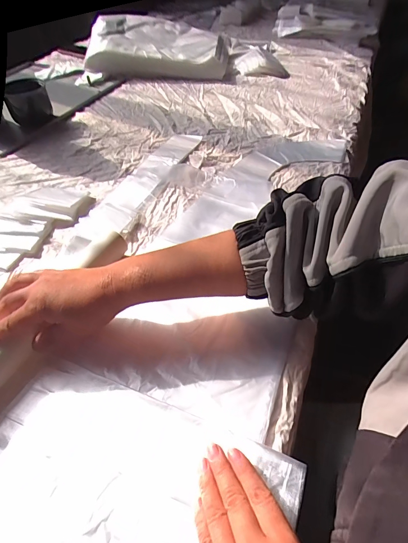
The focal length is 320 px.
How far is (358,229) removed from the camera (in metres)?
0.231

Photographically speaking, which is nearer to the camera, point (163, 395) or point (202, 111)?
point (163, 395)

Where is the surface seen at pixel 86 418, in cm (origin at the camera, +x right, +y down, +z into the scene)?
(-10.8, 13.5, 29.8)

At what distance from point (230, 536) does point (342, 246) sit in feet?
0.693

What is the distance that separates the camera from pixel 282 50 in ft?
3.473

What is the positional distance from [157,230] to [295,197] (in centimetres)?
25.1

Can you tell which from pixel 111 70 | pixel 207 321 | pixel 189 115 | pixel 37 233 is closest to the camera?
pixel 207 321

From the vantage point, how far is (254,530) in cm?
21.4

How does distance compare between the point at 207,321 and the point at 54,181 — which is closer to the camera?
the point at 207,321

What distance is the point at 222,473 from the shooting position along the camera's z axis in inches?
9.86

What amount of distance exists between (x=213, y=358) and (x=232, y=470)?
0.108 m

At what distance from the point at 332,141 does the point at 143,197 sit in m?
0.374

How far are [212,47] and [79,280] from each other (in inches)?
32.44

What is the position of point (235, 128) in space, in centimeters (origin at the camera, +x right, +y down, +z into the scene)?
(6.6, -29.8, 67.4)

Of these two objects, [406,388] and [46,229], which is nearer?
[406,388]

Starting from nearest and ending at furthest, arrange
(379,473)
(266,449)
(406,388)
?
(379,473) < (406,388) < (266,449)

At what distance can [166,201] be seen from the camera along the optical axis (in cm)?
51.4

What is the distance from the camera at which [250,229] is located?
0.977ft

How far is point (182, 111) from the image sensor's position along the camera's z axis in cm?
73.7

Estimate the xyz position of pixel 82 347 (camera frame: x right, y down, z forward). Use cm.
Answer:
(-12.3, 7.8, 33.1)

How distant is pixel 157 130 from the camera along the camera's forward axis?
67.7 cm

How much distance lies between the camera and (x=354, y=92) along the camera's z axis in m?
0.792

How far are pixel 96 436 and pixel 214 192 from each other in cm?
37.4
